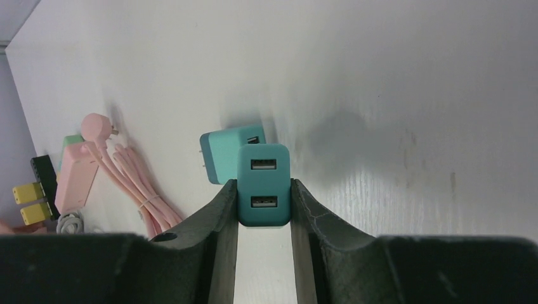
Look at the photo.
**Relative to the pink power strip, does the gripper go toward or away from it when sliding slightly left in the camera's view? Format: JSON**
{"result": "toward"}

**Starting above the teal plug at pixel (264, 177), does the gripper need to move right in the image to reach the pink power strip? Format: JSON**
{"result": "no"}

